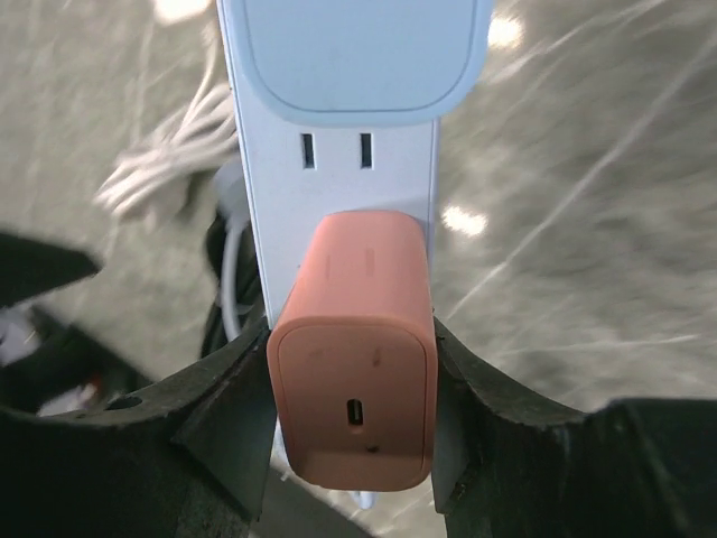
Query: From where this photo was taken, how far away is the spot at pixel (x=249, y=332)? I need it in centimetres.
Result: approx. 12.2 centimeters
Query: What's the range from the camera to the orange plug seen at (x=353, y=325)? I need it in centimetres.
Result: approx. 7.8 centimeters
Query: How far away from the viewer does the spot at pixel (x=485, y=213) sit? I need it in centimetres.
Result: approx. 23.1 centimeters
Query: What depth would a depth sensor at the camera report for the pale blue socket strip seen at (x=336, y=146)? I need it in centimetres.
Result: approx. 10.0 centimeters
